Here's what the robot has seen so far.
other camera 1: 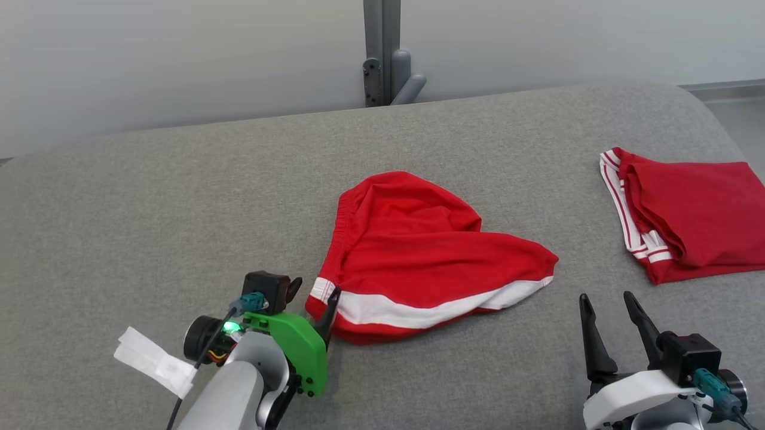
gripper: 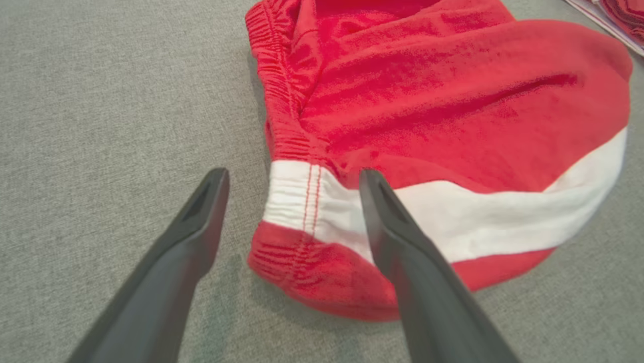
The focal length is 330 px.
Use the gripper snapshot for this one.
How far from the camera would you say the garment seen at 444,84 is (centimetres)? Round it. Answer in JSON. {"answer_cm": 18}
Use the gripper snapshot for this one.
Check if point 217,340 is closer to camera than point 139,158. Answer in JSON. {"answer": true}
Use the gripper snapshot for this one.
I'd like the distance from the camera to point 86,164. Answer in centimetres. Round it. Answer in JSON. {"answer_cm": 16}
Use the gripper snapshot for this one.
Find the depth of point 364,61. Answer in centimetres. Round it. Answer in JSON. {"answer_cm": 17}
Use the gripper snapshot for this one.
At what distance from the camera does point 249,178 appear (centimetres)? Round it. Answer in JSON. {"answer_cm": 17}
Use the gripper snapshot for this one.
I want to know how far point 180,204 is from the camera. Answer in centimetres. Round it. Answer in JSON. {"answer_cm": 16}
